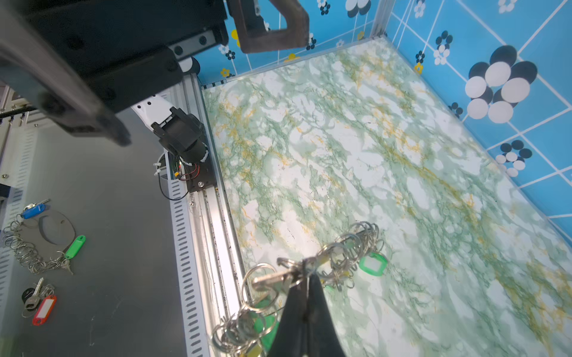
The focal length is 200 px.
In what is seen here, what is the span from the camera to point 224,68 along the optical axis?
70.1 cm

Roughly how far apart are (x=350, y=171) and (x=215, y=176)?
0.356m

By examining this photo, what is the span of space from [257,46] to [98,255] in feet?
1.889

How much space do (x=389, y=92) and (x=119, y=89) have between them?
0.695m

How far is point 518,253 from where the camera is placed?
1.490 ft

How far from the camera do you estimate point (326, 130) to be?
1.945 ft

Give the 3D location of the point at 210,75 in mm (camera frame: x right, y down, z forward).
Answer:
(-323, -324, 703)

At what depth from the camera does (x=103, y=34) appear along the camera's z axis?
4.28 inches

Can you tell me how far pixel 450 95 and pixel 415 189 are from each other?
0.355m

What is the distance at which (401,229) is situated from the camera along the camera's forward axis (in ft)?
1.557

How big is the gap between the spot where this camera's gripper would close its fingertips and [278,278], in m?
0.012

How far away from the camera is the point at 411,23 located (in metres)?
0.692

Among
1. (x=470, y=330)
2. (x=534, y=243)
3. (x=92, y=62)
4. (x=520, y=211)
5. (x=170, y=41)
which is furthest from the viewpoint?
(x=520, y=211)

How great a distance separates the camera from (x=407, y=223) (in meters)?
0.481

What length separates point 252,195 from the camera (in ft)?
1.662

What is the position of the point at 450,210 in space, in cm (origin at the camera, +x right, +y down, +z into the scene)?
(36.3, 8.6, 49.4)

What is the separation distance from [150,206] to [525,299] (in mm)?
860

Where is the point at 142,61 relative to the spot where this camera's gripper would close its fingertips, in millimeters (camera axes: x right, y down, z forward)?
(-97, -114, 27)

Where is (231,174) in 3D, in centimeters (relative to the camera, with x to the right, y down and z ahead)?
(-18.7, 0.2, 53.1)

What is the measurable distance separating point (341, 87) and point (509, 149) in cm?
49.2

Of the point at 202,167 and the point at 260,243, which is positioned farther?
the point at 202,167

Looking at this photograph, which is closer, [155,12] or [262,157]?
[155,12]

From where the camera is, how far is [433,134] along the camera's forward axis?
58.9 cm

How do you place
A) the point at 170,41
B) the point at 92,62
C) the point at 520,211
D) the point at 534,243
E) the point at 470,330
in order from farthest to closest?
the point at 520,211, the point at 534,243, the point at 470,330, the point at 170,41, the point at 92,62

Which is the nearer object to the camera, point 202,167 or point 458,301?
point 458,301

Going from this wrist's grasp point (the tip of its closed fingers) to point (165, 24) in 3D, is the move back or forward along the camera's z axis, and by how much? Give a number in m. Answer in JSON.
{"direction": "forward", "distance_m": 0.031}

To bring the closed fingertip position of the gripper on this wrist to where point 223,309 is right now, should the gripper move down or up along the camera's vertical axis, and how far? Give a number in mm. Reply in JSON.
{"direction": "down", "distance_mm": 210}
